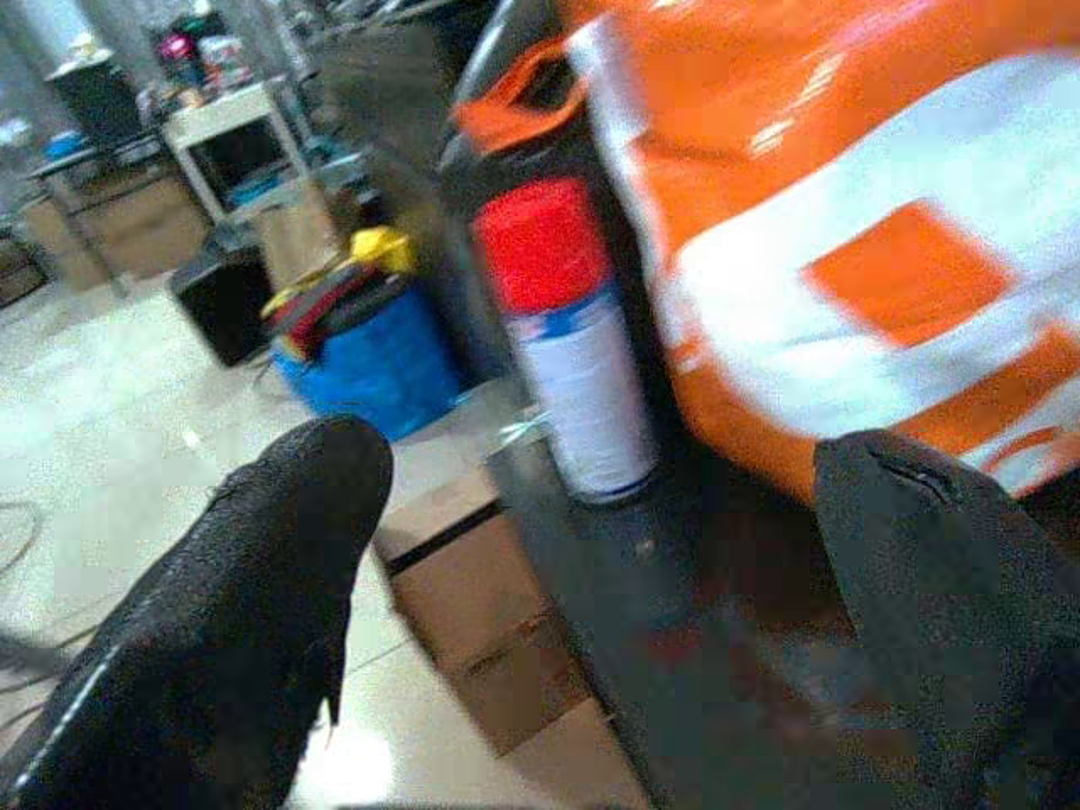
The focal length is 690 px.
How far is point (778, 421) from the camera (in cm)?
31.2
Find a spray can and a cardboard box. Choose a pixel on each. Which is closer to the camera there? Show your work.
Spray can: at (537, 232), depth ~ 32.8 cm
Cardboard box: at (475, 606), depth ~ 83.1 cm
Compare the depths: 32.8 < 83.1
Closer to the camera: spray can
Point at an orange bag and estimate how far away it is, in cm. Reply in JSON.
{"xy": [846, 176], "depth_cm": 24.4}
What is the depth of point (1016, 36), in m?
0.222
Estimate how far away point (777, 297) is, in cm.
27.5
